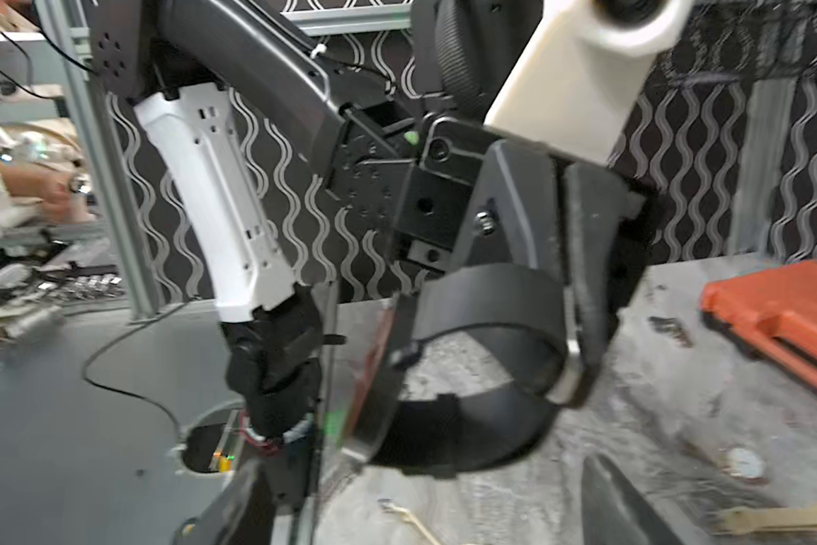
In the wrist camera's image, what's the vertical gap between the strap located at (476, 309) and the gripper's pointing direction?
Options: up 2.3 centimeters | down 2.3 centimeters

up 2.3 centimeters

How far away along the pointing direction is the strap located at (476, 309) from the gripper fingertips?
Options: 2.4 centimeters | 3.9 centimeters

2.4 centimeters

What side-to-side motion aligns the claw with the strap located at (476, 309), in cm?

Right 1.0 centimeters

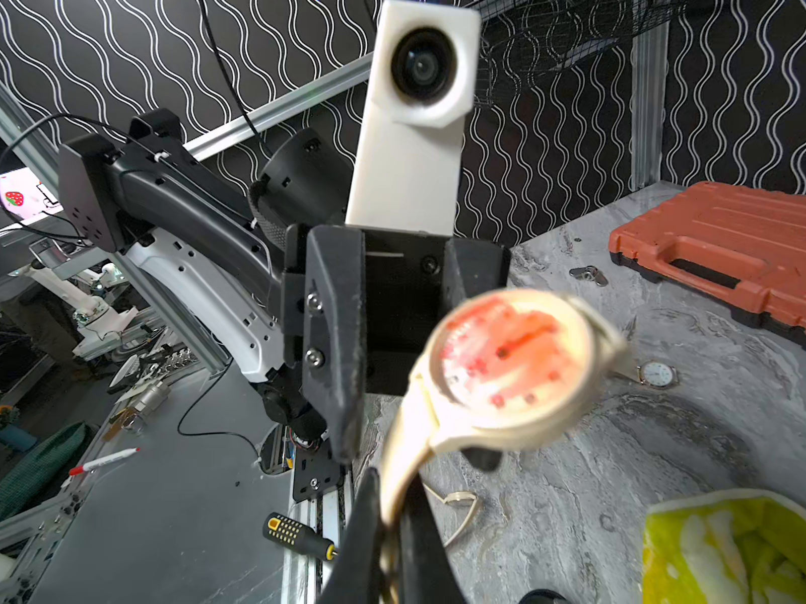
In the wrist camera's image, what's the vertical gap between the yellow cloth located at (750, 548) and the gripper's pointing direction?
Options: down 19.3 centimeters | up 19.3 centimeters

down 19.3 centimeters

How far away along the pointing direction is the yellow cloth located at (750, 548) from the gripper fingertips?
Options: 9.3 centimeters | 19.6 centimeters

9.3 centimeters

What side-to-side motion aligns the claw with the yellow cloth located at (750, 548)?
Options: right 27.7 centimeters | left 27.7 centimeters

right 27.7 centimeters

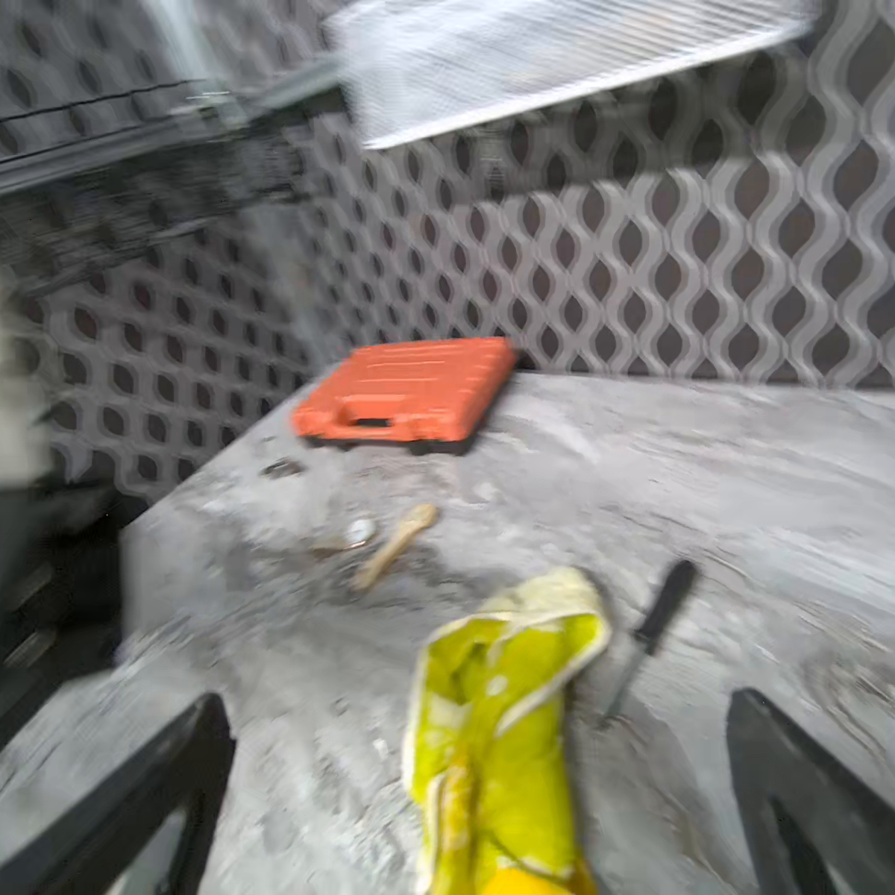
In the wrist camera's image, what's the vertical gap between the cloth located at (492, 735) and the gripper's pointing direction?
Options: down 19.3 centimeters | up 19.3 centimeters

down 19.3 centimeters

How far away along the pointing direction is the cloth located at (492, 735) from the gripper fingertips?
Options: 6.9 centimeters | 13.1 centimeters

13.1 centimeters

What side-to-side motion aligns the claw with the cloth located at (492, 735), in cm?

Right 0.5 centimeters

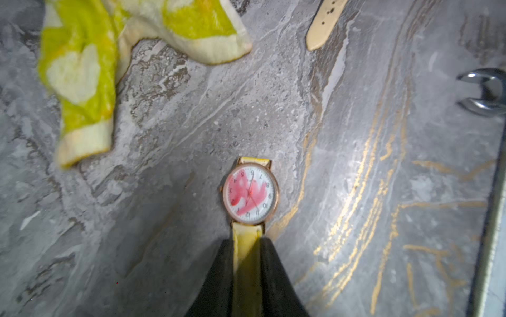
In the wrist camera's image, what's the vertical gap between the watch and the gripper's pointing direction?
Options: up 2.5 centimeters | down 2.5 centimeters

up 2.5 centimeters

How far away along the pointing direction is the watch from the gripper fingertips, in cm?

1.5 centimeters

